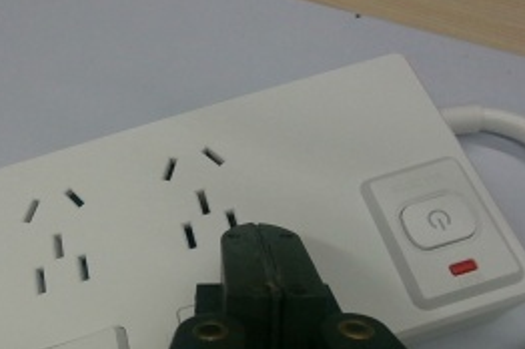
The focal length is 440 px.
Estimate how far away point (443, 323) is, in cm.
10.7
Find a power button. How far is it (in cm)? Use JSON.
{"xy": [439, 223], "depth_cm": 11.4}
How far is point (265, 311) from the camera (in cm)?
7.7
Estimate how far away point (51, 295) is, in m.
0.121
